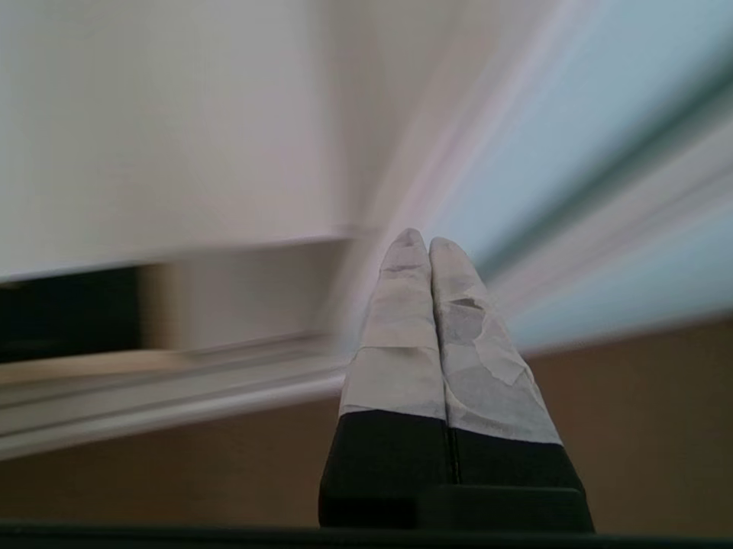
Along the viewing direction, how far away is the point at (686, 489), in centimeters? 98.3
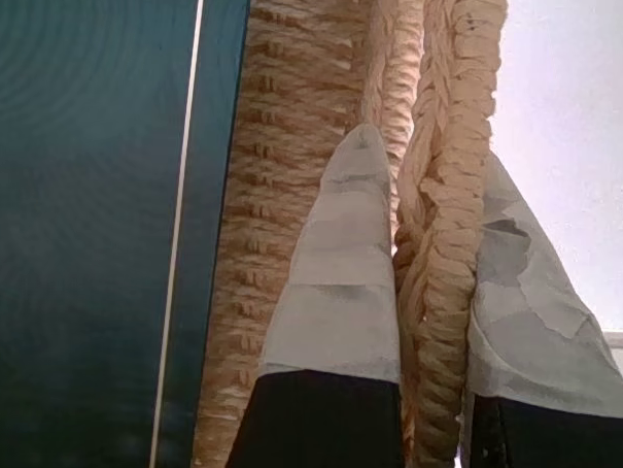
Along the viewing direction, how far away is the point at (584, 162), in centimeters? 25.6
